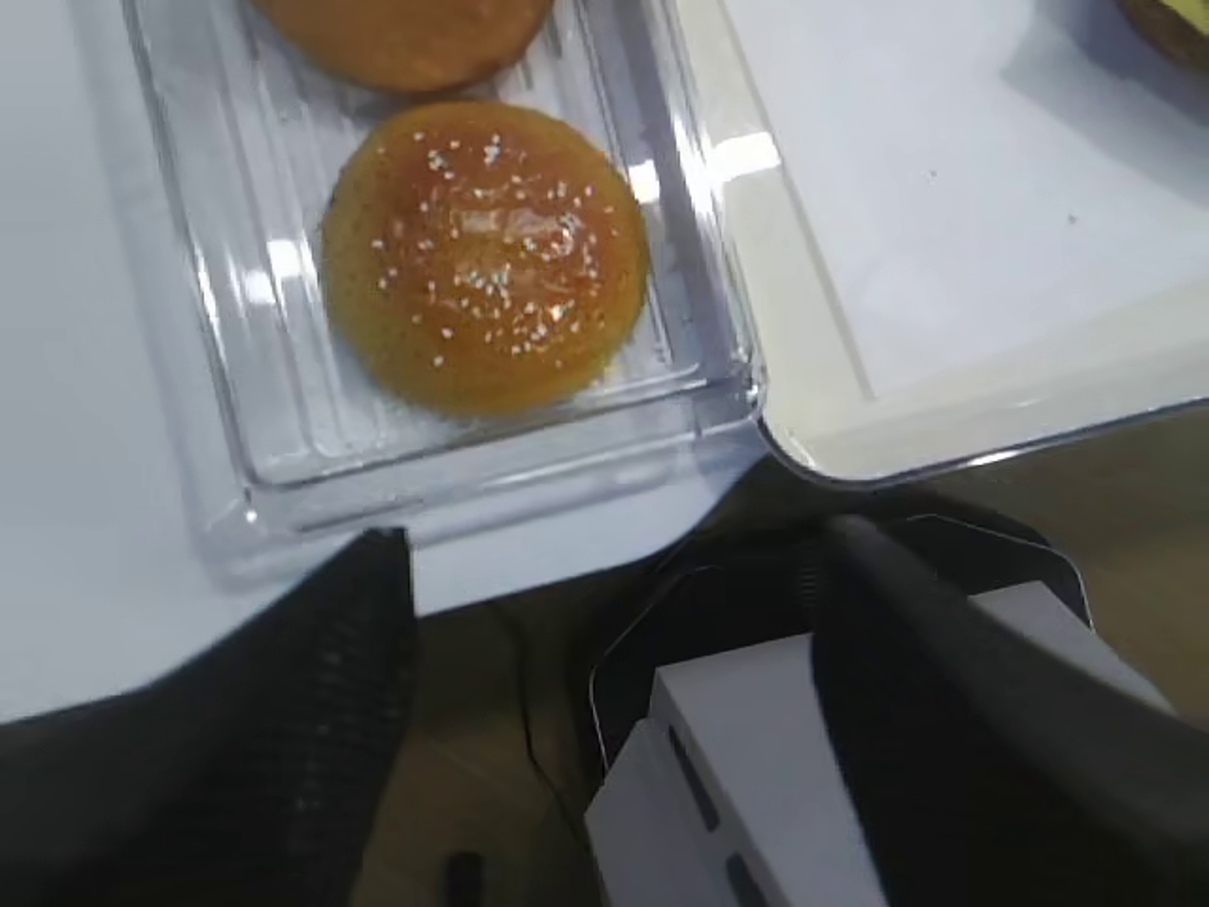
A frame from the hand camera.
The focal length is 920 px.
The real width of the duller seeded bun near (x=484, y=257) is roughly 0.088 m.
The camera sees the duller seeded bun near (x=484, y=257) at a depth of 0.220 m.
